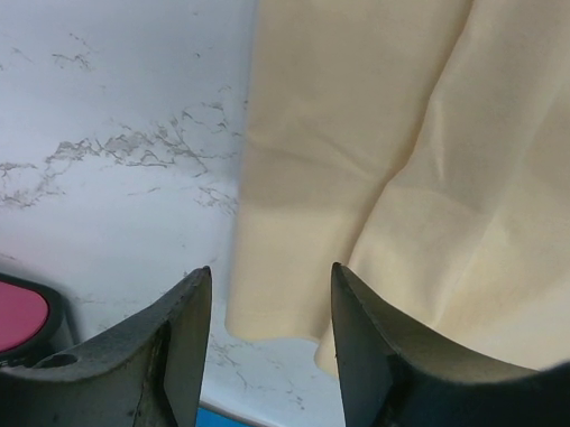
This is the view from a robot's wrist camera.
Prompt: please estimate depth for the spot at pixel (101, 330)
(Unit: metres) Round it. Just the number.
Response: 0.30

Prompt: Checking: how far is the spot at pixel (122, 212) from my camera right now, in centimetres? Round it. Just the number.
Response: 24

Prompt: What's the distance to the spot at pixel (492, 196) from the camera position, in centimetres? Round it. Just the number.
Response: 16

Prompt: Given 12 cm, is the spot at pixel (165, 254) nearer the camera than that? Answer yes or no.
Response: No

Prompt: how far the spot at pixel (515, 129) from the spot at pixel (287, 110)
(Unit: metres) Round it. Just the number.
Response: 0.08

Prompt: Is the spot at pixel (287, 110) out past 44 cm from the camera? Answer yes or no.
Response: No

